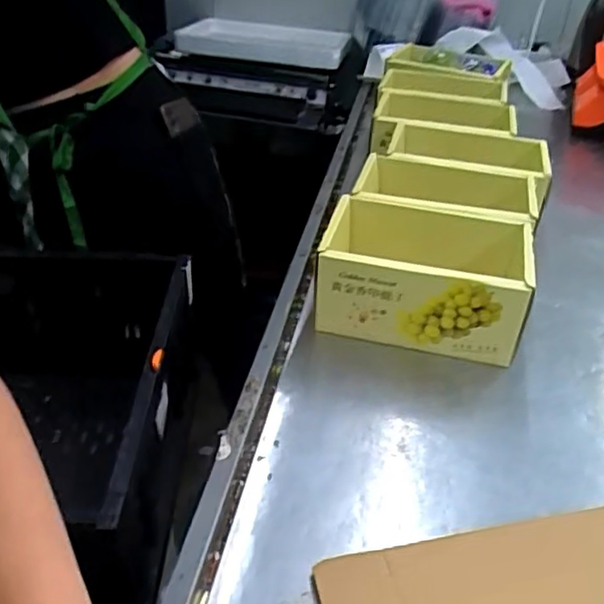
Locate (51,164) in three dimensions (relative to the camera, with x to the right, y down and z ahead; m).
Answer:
(-0.405, -0.222, 1.010)

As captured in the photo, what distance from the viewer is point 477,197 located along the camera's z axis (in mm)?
833

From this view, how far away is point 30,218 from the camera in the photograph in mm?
1091

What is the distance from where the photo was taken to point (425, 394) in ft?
2.156

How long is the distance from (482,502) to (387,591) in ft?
0.424

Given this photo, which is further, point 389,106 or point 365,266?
point 389,106

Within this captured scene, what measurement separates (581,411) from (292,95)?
118.1 centimetres

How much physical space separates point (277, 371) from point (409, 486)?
0.193 meters

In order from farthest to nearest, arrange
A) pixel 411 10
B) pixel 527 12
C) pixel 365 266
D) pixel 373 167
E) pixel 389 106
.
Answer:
pixel 527 12
pixel 411 10
pixel 389 106
pixel 373 167
pixel 365 266

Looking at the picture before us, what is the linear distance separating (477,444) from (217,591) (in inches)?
10.84

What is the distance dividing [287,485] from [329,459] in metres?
0.049

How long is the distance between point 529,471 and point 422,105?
62.0cm

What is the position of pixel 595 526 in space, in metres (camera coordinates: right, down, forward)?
(0.238, 0.182, 0.506)

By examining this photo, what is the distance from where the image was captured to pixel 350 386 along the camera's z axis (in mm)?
671

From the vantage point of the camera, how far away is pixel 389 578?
477 mm

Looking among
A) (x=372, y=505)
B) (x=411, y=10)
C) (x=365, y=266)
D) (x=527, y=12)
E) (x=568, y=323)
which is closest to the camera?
(x=372, y=505)

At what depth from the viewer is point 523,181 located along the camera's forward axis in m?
0.809

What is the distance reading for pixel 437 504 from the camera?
0.548 m

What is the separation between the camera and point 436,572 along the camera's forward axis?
0.480 metres

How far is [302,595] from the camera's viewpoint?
0.474m

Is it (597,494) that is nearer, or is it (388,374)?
(597,494)

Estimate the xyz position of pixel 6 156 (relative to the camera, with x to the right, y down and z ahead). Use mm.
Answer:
(-505, -248, 1066)

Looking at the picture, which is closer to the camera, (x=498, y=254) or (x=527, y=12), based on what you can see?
(x=498, y=254)
